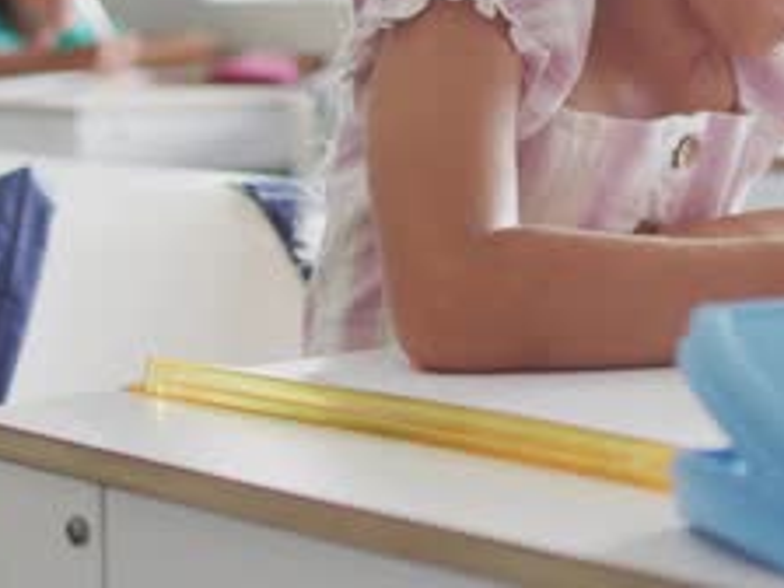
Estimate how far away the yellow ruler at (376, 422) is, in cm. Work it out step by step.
Opposite edges: (142, 370), (674, 469)
Actual size: about 23.0 cm
Apparent size = sqrt((674 - 142)^2 + (469 - 370)^2) = 541 px
Focal length: about 2290 px
Depth = focal length * actual size / apparent size = 2290 * 23.0 / 541 = 97.4 cm
